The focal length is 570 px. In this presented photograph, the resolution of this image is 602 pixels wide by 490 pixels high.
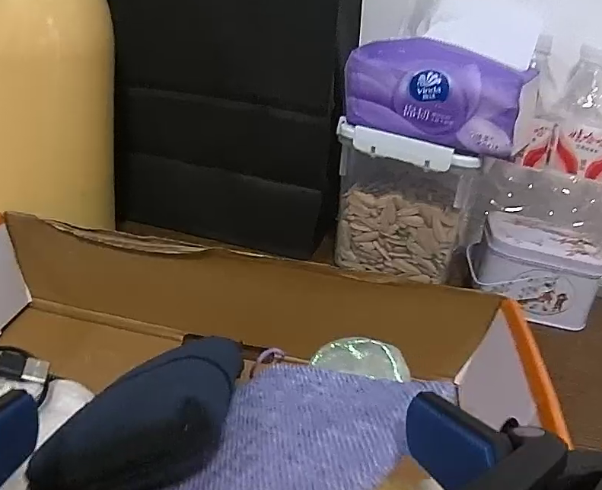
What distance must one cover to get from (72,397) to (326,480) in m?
0.152

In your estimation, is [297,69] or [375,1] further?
[375,1]

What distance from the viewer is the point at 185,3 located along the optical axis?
1.474ft

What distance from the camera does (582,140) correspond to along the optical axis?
45.9 cm

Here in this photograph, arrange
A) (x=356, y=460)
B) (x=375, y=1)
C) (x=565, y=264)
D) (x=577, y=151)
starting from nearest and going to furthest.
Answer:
(x=356, y=460) → (x=565, y=264) → (x=577, y=151) → (x=375, y=1)

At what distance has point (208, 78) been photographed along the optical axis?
1.531 feet

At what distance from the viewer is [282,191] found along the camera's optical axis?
477 millimetres

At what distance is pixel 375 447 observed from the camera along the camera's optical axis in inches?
6.63

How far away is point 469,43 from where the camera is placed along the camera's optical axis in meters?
0.420

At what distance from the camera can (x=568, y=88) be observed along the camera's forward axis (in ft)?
1.549

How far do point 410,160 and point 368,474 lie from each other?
0.944ft

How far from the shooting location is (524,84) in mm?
367

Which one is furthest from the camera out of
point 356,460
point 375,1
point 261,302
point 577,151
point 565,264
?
point 375,1

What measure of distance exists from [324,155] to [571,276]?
22.5cm

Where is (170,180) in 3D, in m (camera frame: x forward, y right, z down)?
(0.504, -0.118, -0.059)

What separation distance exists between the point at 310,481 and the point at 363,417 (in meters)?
0.030

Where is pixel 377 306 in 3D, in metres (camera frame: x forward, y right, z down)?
(0.329, 0.045, 0.036)

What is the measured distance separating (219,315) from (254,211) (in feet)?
0.528

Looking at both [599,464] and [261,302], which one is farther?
[261,302]

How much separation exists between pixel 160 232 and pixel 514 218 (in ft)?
1.060

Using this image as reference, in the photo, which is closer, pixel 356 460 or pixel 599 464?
pixel 599 464

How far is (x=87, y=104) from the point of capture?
397mm

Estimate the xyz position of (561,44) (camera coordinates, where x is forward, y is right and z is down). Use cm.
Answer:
(47.3, 25.2, -18.8)
